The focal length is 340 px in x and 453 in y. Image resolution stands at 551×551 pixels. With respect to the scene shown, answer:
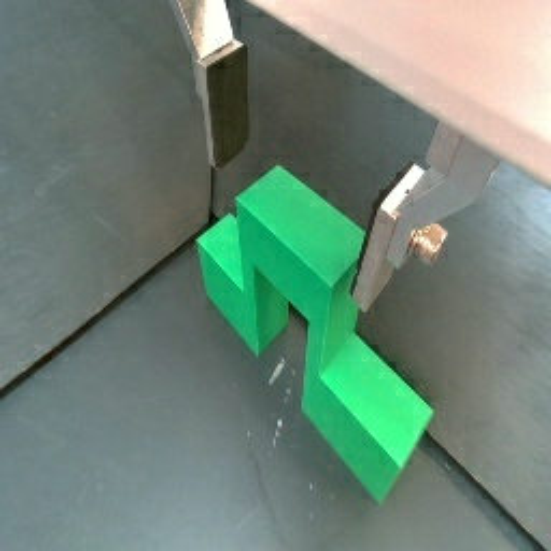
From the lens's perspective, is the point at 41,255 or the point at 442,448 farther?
the point at 41,255

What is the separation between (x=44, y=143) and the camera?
232mm

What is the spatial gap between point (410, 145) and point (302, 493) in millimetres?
173

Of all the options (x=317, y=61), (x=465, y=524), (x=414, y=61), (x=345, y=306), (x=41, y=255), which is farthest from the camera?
(x=317, y=61)

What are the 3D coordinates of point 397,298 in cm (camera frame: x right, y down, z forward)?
(8.1, 1.0, 21.2)

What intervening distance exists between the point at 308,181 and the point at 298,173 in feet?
0.036

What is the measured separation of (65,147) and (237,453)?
19.9 cm

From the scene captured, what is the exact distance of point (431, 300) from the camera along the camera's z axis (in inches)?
7.91

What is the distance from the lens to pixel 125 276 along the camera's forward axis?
25.9 centimetres

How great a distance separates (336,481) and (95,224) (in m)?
0.212

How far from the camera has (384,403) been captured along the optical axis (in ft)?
0.555

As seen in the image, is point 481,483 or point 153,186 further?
point 153,186

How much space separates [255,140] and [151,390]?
0.541 feet

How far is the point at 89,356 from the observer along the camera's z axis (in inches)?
9.41

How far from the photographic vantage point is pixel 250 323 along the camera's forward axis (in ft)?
0.721

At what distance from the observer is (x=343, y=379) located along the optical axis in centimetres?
17.7

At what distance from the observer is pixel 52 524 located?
0.607ft

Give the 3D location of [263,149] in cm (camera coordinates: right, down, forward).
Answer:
(-0.4, -7.8, 27.3)

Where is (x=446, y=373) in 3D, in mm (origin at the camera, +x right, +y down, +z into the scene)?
(103, 42, 195)

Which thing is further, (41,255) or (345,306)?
(41,255)

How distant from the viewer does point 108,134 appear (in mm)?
253

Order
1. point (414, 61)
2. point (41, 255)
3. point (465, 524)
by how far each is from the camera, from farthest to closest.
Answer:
point (41, 255) > point (465, 524) > point (414, 61)

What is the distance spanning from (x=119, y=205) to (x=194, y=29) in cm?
15.4
